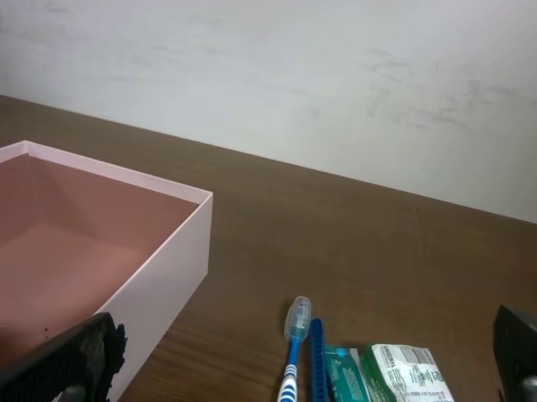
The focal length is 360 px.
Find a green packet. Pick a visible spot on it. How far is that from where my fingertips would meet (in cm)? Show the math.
Where the fingertips would meet: pixel (291, 332), depth ≈ 9.5 cm
Green packet: pixel (341, 357), depth ≈ 29.3 cm
Forward = object depth − fingertip depth = 29.3 − 9.5 = 19.8 cm
Right of the fingertips ≈ 4.0 cm
Down from the fingertips ≈ 9.4 cm
Straight-line distance = √(forward² + right² + down²) = √(19.8² + 4.0² + 9.4²) = 22.3 cm
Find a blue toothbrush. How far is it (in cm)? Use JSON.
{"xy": [299, 313], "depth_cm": 31.1}
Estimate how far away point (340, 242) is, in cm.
45.5
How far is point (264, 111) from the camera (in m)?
0.61
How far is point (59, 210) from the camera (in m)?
0.37
